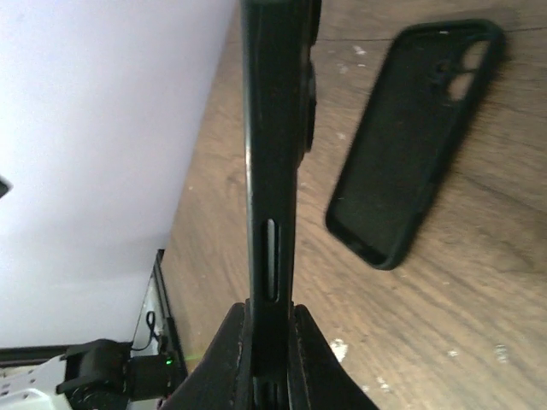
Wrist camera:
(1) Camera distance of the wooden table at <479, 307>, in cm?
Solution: Somewhere near 16.4 centimeters.
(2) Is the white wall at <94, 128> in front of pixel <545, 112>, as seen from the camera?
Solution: No.
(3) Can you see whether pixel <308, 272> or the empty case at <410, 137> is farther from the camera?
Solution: Farther: pixel <308, 272>
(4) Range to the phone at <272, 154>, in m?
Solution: It's 0.051 meters away.
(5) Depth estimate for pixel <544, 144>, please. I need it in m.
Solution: Estimated at 0.151 meters.
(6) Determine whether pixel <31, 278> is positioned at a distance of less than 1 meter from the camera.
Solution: Yes.
